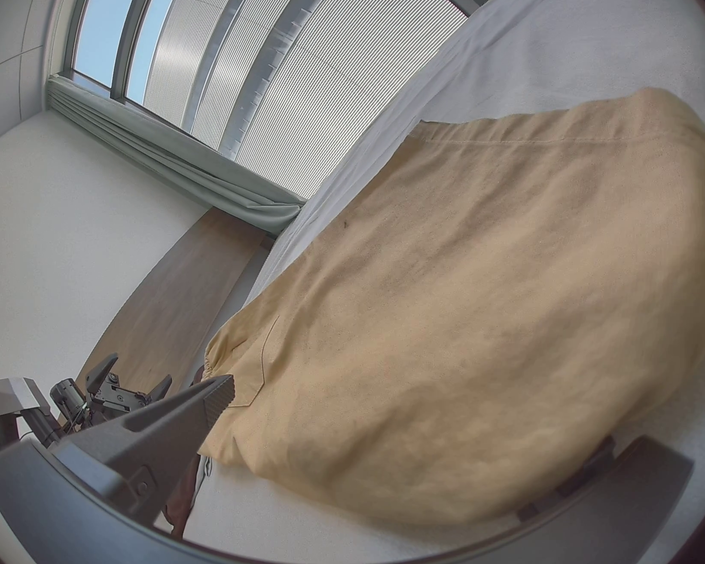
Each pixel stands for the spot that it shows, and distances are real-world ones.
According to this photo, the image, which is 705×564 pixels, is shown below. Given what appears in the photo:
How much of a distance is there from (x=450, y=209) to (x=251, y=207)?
1.215 m

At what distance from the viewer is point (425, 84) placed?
34.6cm

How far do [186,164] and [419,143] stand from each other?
51.34 inches

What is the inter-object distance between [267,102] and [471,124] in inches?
46.64

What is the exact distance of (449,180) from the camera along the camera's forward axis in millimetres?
114

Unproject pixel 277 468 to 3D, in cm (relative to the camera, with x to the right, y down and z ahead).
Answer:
(-3.7, 9.9, 9.3)

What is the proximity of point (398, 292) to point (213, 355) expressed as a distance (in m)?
0.344

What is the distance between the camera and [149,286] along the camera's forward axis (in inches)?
29.82

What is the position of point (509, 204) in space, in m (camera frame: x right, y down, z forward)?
(0.053, -0.025, 0.063)

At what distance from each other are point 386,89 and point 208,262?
1.203m

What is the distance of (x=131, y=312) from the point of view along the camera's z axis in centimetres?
66.4

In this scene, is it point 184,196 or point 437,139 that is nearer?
point 437,139

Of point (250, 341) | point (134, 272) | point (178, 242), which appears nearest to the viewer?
point (250, 341)

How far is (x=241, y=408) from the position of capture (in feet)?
0.600

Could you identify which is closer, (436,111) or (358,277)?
(358,277)

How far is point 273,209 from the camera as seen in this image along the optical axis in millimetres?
1120

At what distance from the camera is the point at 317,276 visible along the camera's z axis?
0.222m

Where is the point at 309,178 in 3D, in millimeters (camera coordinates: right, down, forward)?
(-229, -567, 1129)

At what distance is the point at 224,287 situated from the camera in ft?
3.251

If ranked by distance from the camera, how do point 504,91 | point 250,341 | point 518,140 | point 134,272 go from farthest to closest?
point 134,272 → point 250,341 → point 504,91 → point 518,140

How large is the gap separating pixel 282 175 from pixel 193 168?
0.504 metres

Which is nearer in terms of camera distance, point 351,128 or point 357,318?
point 357,318

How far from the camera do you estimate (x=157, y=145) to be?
2.682 ft
